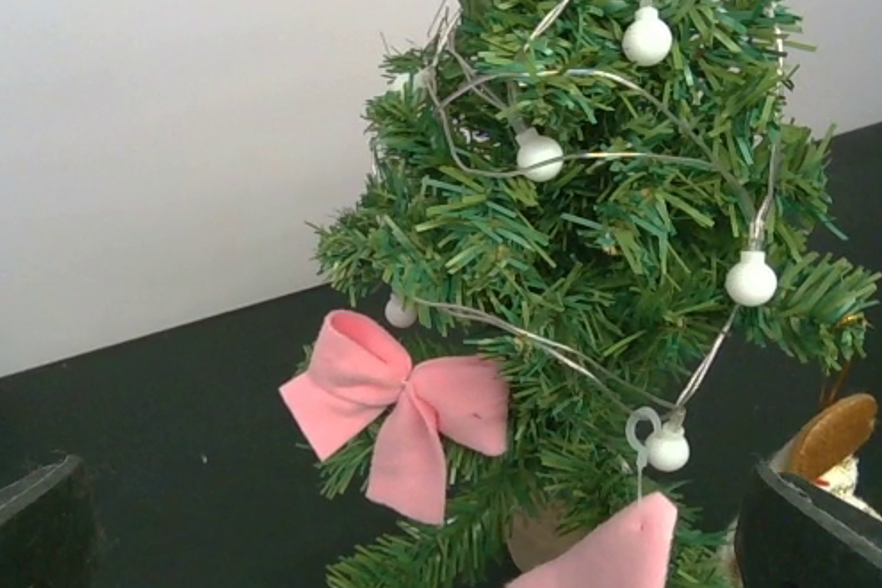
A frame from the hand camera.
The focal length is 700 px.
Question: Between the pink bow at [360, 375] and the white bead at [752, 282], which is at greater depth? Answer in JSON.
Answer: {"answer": "pink bow"}

